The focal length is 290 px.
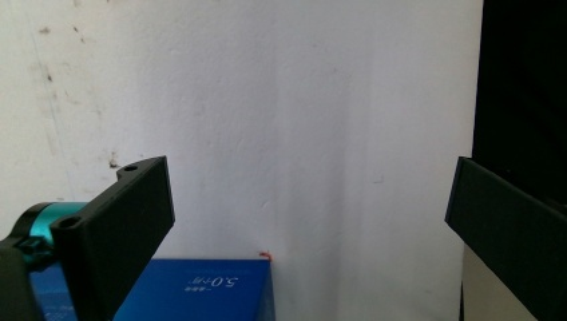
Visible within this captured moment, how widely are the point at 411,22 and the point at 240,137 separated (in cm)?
13.3

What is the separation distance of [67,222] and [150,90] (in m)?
0.163

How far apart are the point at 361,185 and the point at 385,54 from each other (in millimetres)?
88

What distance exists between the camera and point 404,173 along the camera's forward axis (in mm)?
199

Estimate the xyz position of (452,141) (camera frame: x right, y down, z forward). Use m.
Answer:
(0.114, -0.012, 0.192)

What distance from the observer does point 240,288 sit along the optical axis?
189 millimetres

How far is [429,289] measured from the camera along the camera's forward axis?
0.217 m

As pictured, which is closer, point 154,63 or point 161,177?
point 161,177

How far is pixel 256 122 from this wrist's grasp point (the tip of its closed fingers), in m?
0.099

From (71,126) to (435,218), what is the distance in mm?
275

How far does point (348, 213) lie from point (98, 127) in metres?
0.195

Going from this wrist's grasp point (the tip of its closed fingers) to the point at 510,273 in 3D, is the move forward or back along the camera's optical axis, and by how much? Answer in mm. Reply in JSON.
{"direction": "back", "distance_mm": 40}

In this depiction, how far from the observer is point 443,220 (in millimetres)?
204

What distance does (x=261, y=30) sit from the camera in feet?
0.616

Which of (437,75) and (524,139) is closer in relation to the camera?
(437,75)

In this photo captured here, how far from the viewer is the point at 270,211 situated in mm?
215

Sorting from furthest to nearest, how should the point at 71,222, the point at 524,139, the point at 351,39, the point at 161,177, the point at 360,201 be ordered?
the point at 524,139 → the point at 360,201 → the point at 351,39 → the point at 161,177 → the point at 71,222

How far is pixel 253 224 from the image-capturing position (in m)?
0.218

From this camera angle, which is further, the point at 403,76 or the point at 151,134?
the point at 151,134

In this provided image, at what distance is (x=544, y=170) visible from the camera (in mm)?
281

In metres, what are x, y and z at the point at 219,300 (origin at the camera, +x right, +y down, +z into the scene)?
(-0.039, 0.087, 0.179)

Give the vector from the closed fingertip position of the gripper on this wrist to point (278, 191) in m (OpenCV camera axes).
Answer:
(-0.013, 0.017, 0.098)

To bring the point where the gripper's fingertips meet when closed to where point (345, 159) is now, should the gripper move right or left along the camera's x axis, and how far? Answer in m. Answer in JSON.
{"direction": "right", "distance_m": 0.033}

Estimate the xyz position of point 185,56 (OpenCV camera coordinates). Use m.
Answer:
(-0.066, -0.070, 0.196)

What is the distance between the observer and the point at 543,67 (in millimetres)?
258

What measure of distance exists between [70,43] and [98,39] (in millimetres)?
22

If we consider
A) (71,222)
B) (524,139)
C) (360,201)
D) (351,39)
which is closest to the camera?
(71,222)
